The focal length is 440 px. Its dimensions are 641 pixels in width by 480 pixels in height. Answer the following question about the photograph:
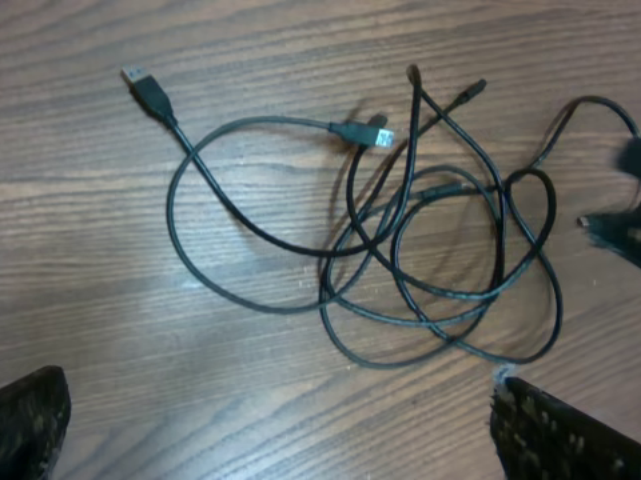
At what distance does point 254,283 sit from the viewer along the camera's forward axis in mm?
300

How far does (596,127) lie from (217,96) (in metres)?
0.363

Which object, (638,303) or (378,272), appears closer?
(378,272)

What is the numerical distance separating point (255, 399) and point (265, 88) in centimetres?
22.0

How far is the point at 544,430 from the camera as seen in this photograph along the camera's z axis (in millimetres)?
82

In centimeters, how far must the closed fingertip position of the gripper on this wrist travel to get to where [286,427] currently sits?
23.1

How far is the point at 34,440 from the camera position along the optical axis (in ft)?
0.254

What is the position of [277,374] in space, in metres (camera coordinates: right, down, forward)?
(-0.031, 0.094, 0.303)

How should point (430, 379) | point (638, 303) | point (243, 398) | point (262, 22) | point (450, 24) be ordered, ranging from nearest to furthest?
point (243, 398), point (262, 22), point (430, 379), point (450, 24), point (638, 303)

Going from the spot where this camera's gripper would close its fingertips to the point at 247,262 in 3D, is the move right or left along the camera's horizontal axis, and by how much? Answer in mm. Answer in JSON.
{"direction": "left", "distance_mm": 43}

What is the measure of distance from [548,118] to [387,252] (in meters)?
0.211

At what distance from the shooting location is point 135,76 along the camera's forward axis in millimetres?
275

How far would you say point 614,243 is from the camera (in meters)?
0.292

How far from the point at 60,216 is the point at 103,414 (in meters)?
0.126

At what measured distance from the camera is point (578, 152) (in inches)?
16.70

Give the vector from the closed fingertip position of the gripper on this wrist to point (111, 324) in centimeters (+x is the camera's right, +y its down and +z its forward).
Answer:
(-12.4, 2.0, 17.0)

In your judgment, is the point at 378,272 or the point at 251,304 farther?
the point at 378,272

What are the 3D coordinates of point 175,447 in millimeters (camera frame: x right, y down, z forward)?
(-94, 135, 275)

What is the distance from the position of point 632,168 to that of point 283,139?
0.670 feet

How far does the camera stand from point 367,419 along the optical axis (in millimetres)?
327

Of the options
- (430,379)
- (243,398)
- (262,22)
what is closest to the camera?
(243,398)

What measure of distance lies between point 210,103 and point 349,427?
254 millimetres

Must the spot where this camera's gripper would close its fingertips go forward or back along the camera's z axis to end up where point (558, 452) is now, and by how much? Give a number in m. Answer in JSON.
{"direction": "back", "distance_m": 0.017}

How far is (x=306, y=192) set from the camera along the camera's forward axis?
31.9 centimetres

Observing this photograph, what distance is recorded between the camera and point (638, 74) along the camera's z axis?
1.515 ft

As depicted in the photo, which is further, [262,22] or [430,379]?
[430,379]

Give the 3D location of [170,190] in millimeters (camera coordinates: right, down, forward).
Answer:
(-100, -33, 281)
